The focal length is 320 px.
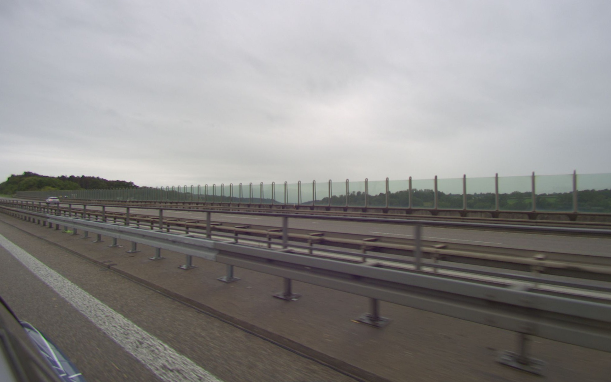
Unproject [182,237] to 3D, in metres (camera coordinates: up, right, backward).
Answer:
(-1.65, -4.23, -11.41)

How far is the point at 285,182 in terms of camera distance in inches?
1370

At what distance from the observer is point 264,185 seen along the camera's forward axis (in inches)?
1442

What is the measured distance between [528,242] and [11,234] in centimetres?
2118

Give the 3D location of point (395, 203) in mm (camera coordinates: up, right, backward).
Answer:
(-1093, 7741, -25895)

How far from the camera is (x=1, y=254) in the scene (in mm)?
8121

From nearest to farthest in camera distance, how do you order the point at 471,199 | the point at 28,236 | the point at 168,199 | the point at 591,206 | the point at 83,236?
1. the point at 83,236
2. the point at 28,236
3. the point at 591,206
4. the point at 471,199
5. the point at 168,199

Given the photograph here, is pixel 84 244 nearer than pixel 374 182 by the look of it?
Yes

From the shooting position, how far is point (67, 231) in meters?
12.1

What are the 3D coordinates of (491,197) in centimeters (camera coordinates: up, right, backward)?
(-50, 1295, -2153)

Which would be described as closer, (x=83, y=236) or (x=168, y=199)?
(x=83, y=236)

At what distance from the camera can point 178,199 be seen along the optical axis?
50331mm

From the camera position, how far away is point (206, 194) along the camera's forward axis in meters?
45.4

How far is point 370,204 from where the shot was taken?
90.7 ft

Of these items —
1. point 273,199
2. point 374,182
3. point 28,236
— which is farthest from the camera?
point 273,199

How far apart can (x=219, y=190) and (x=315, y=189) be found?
667 inches

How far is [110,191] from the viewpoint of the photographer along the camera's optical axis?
72209 mm

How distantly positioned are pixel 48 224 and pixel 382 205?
22148 mm

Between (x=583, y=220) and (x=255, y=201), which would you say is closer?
(x=583, y=220)

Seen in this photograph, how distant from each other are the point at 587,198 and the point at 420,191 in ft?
31.7

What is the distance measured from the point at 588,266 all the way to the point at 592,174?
1961 centimetres

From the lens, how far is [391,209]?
26098mm

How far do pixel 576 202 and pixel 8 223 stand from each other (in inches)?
1253
